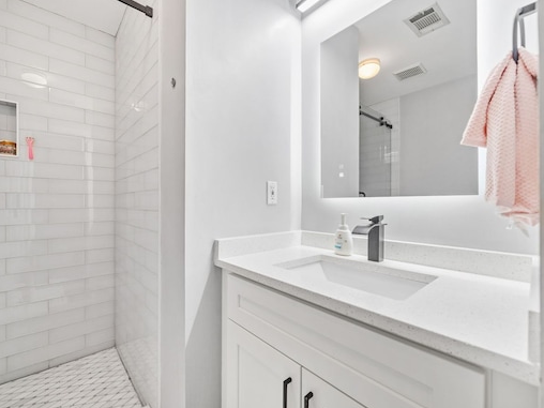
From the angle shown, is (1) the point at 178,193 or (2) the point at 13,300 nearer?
(1) the point at 178,193

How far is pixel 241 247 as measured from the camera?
1169 millimetres

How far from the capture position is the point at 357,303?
2.08 ft

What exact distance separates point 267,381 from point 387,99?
4.17 feet

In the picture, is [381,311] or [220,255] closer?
[381,311]

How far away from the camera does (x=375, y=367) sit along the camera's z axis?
0.60 m

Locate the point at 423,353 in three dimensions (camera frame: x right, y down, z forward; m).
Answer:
(0.30, 0.30, 0.54)

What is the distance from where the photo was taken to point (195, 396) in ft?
3.40

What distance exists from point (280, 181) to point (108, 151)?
150cm

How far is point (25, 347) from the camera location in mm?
1595

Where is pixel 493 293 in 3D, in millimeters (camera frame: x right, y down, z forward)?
(604, 247, 759)

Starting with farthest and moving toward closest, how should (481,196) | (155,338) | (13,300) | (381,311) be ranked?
(13,300) → (155,338) → (481,196) → (381,311)

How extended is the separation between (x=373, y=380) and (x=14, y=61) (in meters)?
2.54

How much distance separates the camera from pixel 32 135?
1647 mm

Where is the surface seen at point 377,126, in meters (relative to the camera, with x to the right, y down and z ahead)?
(0.50, -0.37, 1.27)

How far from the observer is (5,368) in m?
1.52

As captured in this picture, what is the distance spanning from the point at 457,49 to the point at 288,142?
79 centimetres

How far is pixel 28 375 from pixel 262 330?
1863 mm

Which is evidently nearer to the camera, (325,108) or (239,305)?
(239,305)

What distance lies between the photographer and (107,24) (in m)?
1.85

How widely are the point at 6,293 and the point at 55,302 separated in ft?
0.90

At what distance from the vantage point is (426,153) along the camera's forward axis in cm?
111

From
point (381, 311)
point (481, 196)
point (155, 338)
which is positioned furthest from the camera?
point (155, 338)
